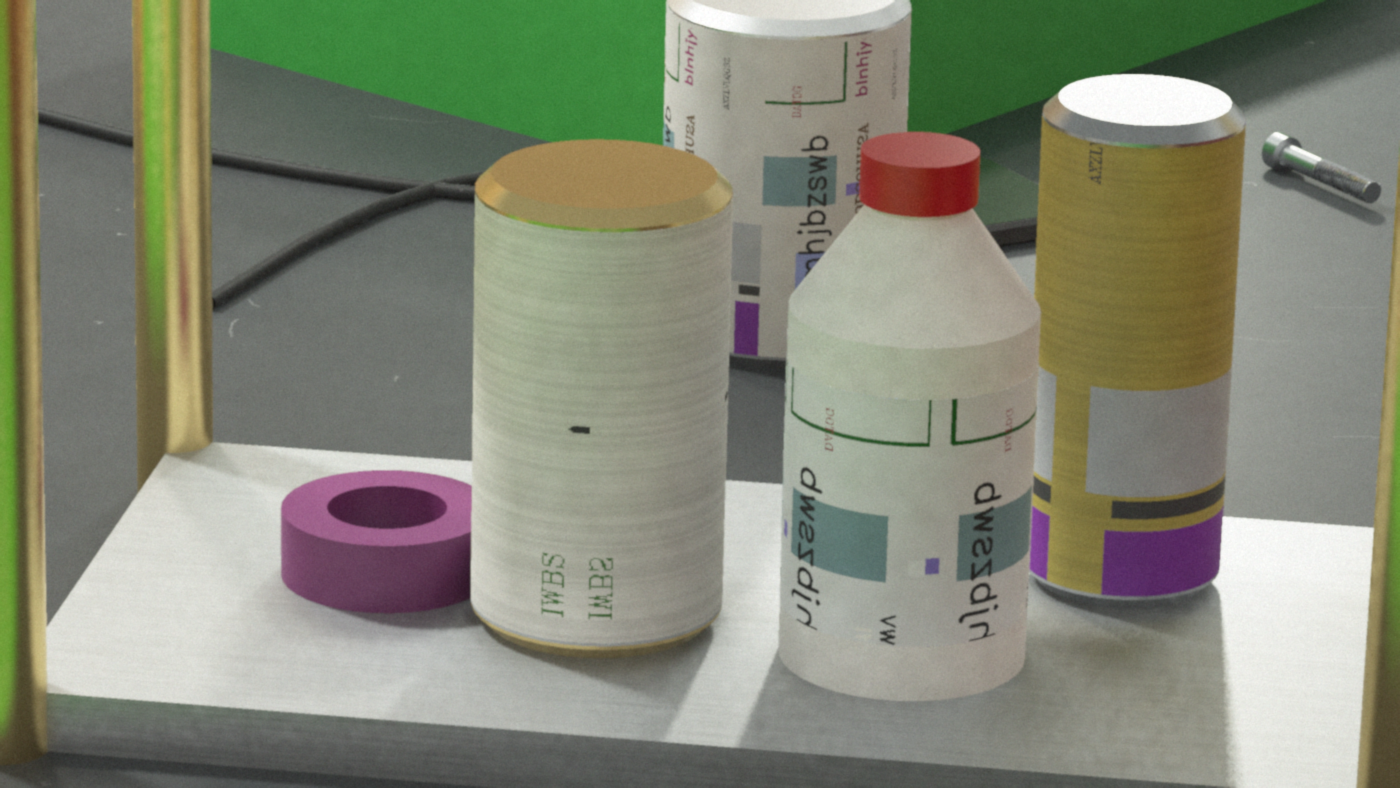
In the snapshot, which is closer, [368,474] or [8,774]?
[8,774]

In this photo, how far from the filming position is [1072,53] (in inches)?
79.45

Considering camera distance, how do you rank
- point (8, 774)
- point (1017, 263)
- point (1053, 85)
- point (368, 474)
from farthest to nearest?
point (1053, 85)
point (1017, 263)
point (368, 474)
point (8, 774)

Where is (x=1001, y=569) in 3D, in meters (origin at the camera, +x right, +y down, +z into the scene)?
(0.077, 0.045, 1.454)

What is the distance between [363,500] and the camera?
1.537 metres

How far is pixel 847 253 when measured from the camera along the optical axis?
143.8cm

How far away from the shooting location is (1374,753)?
139.1 cm

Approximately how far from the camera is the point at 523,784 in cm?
143.7

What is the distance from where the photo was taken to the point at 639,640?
4.834ft

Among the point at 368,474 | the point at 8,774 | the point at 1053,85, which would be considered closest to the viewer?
the point at 8,774

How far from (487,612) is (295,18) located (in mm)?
569

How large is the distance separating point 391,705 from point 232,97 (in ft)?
1.907

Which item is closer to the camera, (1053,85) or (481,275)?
(481,275)

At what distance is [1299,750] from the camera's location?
4.696ft

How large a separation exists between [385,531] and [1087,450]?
0.609ft

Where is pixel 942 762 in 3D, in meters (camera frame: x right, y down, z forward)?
(0.060, 0.091, 1.419)

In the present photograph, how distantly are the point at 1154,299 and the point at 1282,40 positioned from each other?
2.032 ft

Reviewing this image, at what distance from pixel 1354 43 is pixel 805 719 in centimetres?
70.9

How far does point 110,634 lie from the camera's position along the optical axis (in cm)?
148.5

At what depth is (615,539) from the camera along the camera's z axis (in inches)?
57.56

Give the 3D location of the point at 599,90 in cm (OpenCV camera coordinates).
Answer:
(-3.4, -10.2, 193.0)

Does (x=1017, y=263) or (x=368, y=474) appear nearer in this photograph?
(x=368, y=474)

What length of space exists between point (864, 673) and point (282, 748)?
0.488ft
